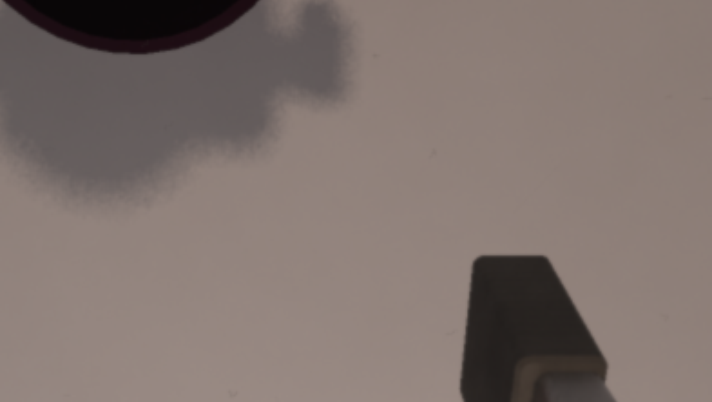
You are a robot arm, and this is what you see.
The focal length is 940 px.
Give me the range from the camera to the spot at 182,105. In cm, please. Approx. 29.9 centimeters
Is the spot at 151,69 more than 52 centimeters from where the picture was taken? No
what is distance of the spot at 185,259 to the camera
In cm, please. Approx. 32.4 centimeters
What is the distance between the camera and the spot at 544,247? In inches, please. Approx. 13.0 inches
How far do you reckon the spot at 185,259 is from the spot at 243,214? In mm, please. Approx. 27 millimeters
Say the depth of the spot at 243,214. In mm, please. Approx. 317 millimeters
